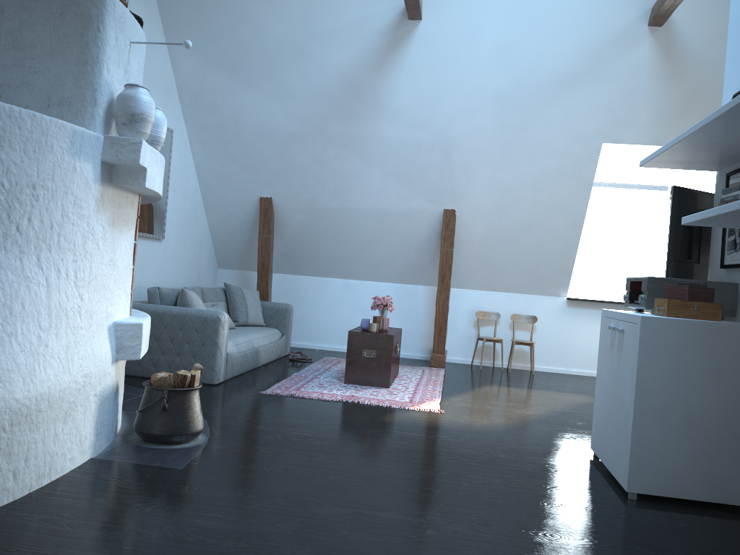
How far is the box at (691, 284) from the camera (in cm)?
334.4
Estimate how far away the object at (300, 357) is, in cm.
717.8
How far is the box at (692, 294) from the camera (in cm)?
333.0
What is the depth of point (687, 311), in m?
3.288
